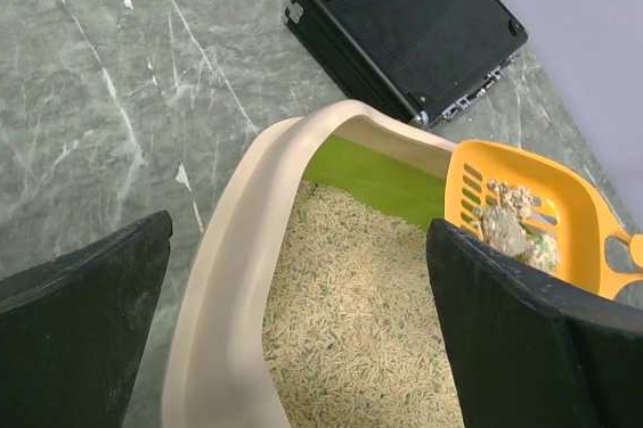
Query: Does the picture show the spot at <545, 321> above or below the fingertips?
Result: below
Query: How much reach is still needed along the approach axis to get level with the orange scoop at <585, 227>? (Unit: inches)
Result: 2.9 inches
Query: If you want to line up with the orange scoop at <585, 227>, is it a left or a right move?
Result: right
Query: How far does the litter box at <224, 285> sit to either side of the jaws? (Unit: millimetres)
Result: left 47 millimetres
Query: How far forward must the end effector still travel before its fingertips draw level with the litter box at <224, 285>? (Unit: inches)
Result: 1.2 inches
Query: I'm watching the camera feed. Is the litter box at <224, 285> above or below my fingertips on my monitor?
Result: below
